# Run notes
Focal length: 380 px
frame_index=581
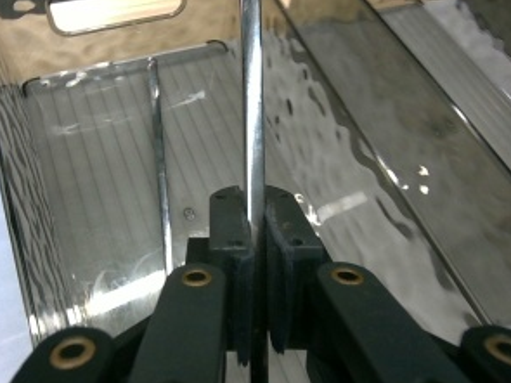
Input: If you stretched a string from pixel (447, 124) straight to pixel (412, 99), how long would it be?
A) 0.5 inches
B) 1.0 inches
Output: B
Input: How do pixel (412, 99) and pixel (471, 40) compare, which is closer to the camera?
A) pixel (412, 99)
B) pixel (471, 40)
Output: A
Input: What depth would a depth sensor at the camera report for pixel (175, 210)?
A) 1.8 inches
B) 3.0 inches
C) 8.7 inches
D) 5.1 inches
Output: C
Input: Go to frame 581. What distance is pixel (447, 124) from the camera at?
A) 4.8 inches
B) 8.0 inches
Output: B
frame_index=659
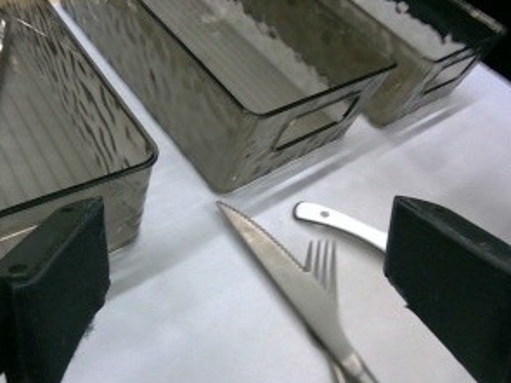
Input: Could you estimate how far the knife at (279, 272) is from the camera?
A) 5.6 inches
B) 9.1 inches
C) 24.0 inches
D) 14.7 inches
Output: B
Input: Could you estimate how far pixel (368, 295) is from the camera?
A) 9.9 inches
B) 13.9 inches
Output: A
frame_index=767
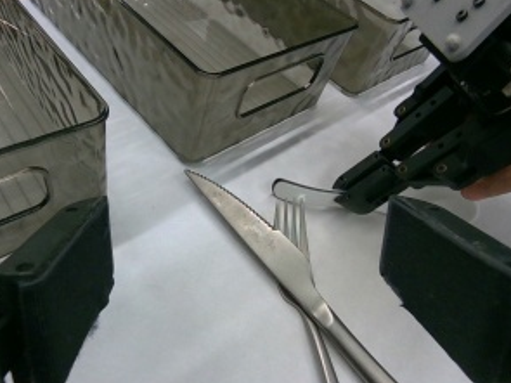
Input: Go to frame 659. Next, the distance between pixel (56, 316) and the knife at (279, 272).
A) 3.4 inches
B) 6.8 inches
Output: B
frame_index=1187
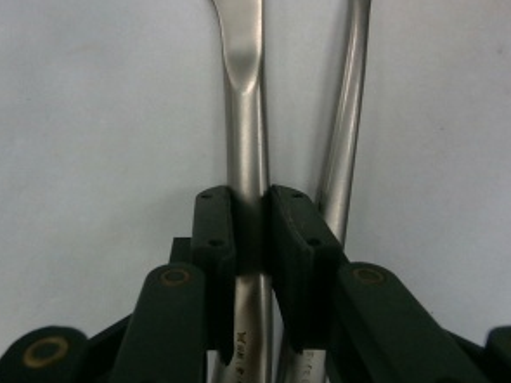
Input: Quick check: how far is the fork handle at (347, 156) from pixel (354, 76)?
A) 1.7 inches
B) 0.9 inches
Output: B
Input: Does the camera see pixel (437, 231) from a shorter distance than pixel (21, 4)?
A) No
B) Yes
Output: A
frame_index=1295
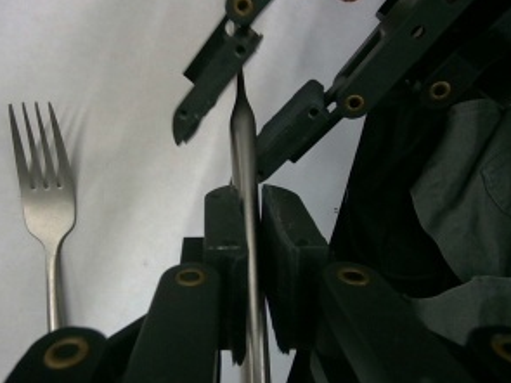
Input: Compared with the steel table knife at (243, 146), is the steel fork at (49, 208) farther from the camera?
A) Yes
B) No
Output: A
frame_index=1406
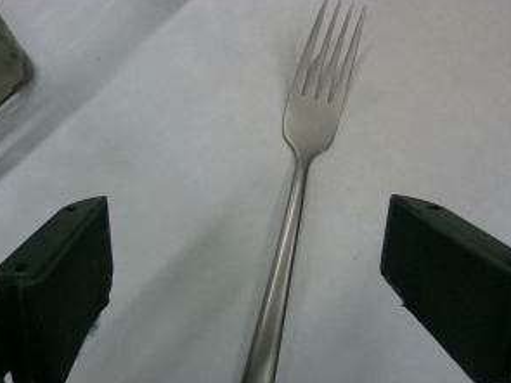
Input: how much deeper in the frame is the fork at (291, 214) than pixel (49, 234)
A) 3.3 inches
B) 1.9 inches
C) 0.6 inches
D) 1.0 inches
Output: A
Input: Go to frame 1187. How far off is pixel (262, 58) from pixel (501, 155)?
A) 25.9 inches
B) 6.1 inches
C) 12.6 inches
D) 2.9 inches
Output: D
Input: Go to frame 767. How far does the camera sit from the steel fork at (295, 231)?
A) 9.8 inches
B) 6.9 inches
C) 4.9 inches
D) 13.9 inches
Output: A
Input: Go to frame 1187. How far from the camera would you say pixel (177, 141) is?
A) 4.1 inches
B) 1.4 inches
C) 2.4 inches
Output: A
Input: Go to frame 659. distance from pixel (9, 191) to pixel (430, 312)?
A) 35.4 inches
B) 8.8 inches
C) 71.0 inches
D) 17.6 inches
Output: B
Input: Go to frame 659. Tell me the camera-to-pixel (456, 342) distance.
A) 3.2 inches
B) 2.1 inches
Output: A
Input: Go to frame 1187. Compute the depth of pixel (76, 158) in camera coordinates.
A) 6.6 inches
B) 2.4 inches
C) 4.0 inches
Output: C
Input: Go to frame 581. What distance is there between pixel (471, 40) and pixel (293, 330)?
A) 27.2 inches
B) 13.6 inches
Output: B
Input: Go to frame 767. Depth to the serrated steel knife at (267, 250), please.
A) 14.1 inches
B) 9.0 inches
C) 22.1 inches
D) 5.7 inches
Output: B
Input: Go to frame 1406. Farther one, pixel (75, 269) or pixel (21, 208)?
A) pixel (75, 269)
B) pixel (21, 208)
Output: B
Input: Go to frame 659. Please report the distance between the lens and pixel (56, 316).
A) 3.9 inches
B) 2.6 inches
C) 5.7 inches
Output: B
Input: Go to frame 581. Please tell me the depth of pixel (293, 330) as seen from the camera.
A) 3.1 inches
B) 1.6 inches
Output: A
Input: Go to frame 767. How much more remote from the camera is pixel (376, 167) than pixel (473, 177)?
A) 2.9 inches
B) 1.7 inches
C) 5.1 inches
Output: B
